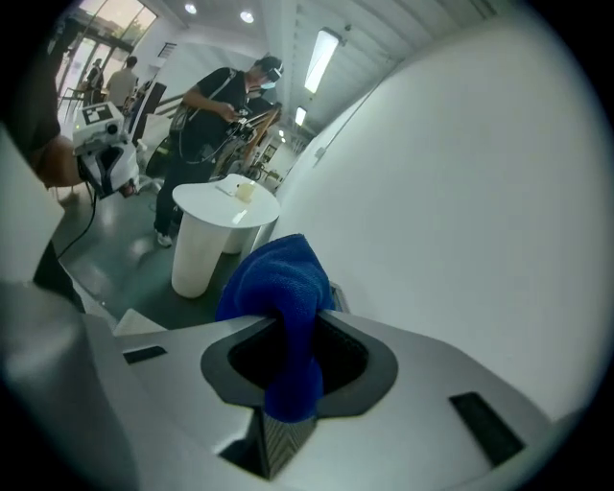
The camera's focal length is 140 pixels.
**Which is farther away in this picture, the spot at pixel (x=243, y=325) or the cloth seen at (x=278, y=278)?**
The cloth seen at (x=278, y=278).

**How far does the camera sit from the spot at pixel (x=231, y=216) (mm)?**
699 mm.

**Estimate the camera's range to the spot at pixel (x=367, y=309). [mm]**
158 mm.

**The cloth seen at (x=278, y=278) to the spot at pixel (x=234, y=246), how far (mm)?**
1496 mm.

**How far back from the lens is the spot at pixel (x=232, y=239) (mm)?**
1353 mm.

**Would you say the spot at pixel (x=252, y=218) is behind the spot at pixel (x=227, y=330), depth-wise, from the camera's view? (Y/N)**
Y.

